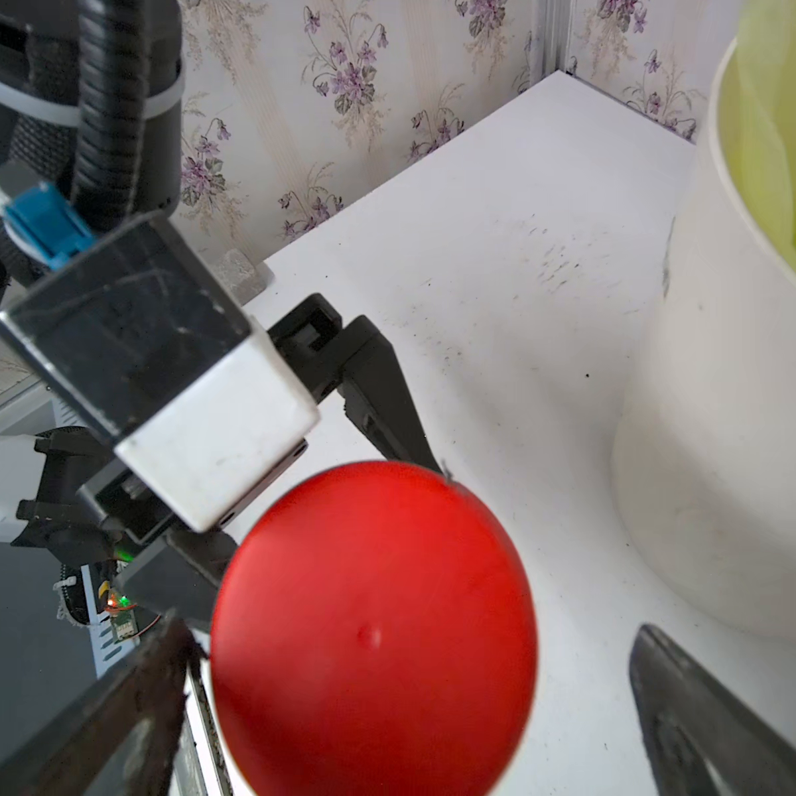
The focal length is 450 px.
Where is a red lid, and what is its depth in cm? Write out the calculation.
Position in the image: (375, 637)
Endpoints: (212, 628), (535, 628)
Apparent size = 535 − 212 = 323 px
Actual size ≈ 6.8 cm
Depth = focal length × actual size / apparent size = 450 × 6.8 / 323 = 9.5 cm
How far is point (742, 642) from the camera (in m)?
0.329
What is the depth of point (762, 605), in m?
0.249
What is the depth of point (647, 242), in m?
0.510
